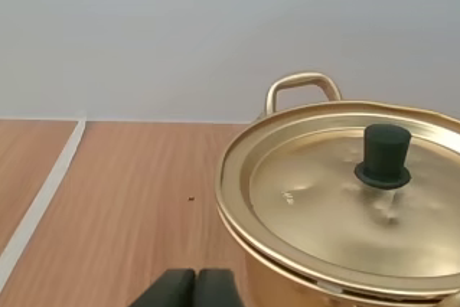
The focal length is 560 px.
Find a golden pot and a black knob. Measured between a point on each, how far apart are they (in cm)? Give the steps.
Golden pot: at (394, 227), depth ≈ 25.3 cm
Black knob: at (387, 141), depth ≈ 26.7 cm
Offset across the image ≈ 3.9 cm
Depth offset = 26.7 - 25.3 = 1.4 cm
Total distance = √(offset across the image² + depth offset²) = √(3.9² + 1.4²) = 4.1 cm
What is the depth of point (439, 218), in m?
0.26
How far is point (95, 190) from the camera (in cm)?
40.2
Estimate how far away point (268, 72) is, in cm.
47.1
